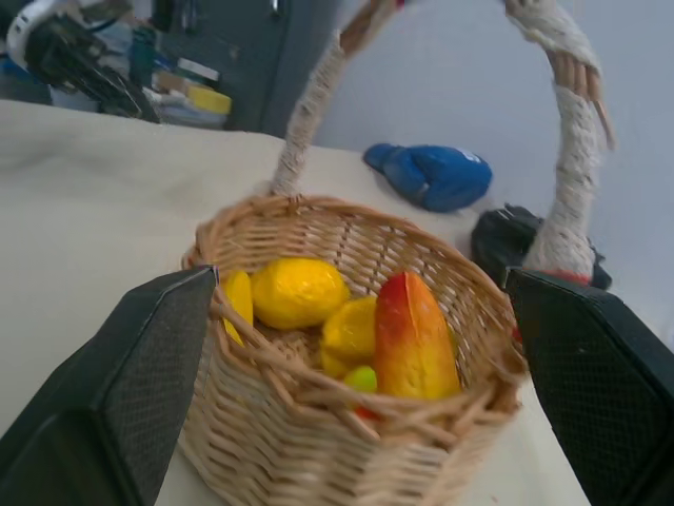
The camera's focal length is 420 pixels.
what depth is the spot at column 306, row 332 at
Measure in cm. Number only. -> 30.5
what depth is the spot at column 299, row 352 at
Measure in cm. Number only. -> 29.7
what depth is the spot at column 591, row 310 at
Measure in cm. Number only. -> 7.0
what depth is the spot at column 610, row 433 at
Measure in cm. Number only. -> 6.4
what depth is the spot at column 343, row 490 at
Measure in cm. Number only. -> 17.5
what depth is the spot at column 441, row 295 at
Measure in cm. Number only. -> 30.6
